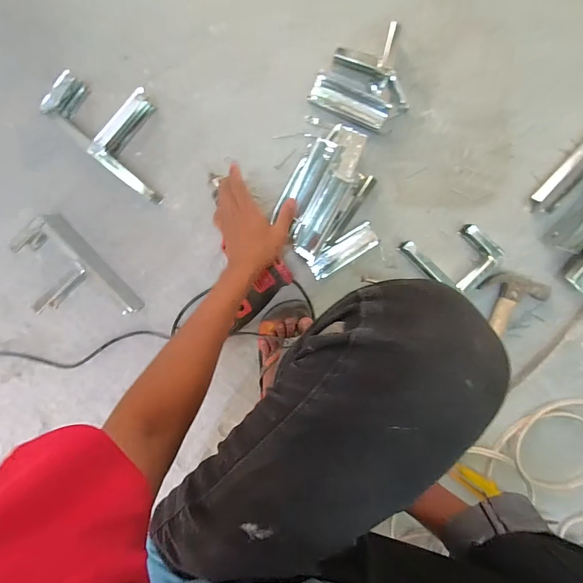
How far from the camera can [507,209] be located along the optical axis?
64.5 cm

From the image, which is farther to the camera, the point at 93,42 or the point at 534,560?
the point at 93,42

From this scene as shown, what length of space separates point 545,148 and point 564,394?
45.9 centimetres

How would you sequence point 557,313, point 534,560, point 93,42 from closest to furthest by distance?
point 534,560 < point 93,42 < point 557,313

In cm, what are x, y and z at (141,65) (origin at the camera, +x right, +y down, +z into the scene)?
(-26.2, -39.5, 60.9)

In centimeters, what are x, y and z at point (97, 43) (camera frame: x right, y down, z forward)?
(-33.1, -42.4, 59.6)

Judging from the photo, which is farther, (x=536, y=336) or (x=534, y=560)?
(x=536, y=336)

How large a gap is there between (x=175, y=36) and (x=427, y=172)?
0.499 m

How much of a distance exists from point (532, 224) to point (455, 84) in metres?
0.289

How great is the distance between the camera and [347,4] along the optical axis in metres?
0.594

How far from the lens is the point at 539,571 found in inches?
15.10

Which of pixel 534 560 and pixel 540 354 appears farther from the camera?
pixel 540 354

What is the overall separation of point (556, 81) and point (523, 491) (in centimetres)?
77.5

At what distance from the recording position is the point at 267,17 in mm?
602

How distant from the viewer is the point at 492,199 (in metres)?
0.644

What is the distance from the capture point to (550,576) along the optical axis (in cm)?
37.6

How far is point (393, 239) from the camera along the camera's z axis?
0.647m

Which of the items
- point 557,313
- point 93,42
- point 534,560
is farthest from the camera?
point 557,313

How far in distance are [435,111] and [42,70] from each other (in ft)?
2.262

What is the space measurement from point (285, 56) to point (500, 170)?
0.436 meters

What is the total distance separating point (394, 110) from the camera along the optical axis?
60.9cm

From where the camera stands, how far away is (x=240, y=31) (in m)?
0.605

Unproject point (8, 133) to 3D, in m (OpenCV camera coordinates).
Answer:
(-0.512, -0.286, 0.632)
